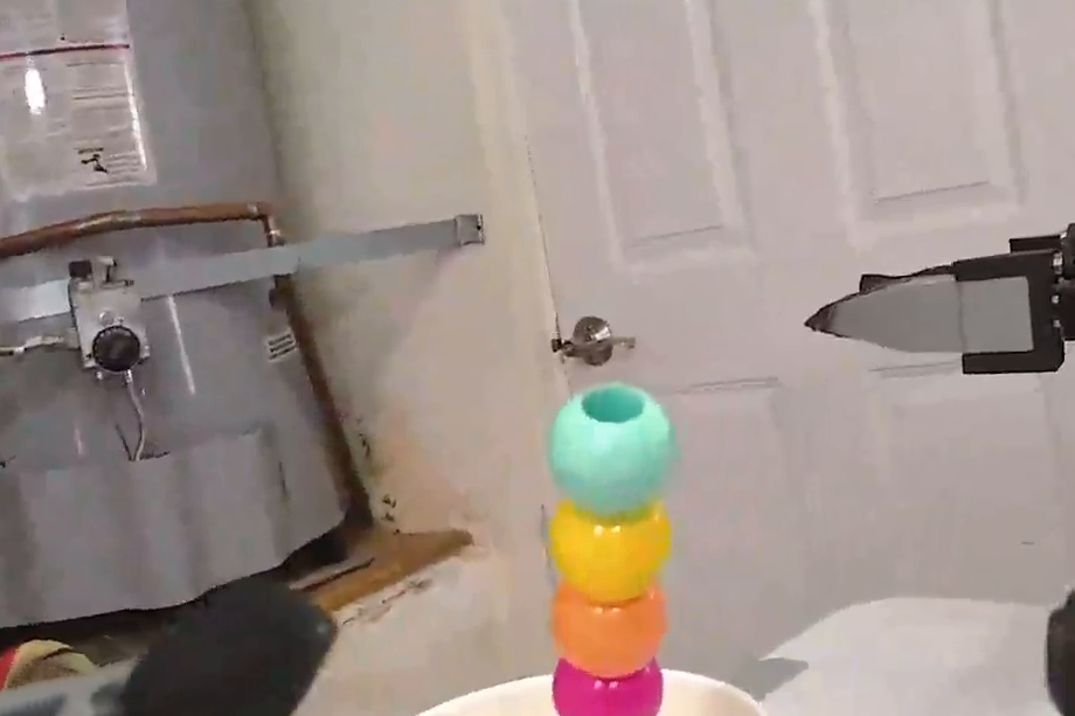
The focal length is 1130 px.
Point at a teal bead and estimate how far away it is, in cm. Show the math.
Position in the image: (612, 447)
Endpoints: (612, 384), (612, 518)
Size in the image = 518 - 384 = 134 px
Actual size ≈ 1.7 cm
Depth = focal length * actual size / size in the image = 1130 * 1.7 / 134 = 14.3 cm
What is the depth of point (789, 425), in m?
1.479
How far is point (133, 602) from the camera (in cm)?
131.7
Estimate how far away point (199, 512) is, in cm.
136.4
